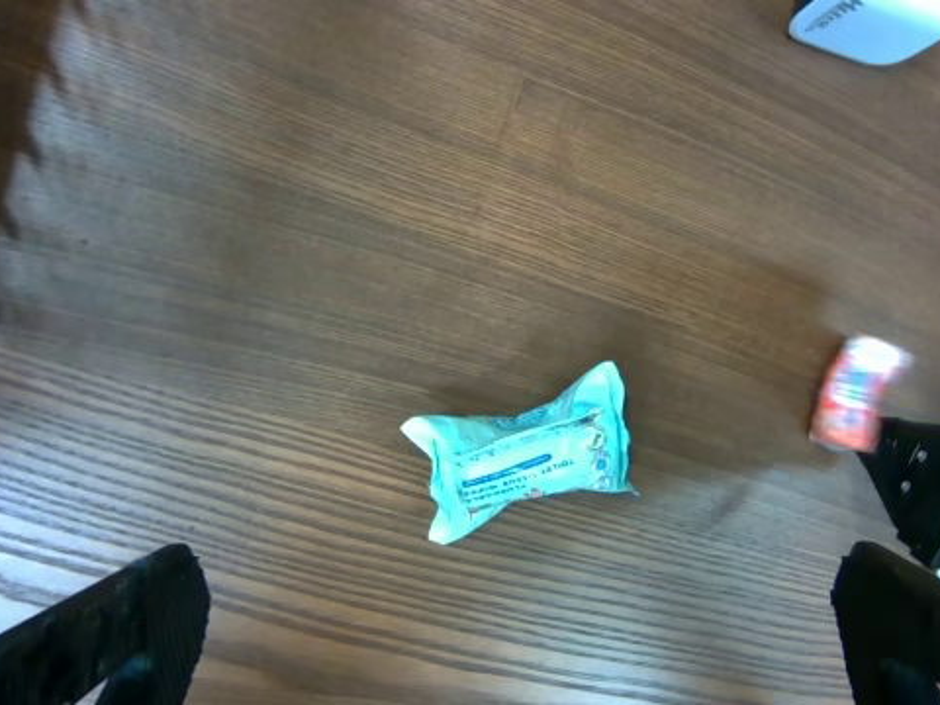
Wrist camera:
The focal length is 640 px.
[request] Relative to the hand, does the teal packet at (547, 451) fall on the left or right?
[reply] right
[request] I need the approach-axis distance from the fingertips to the teal packet at (547, 451). Report lengths in centimeters. No need to be exact. Don't use digits.
[reply] twenty-one centimetres
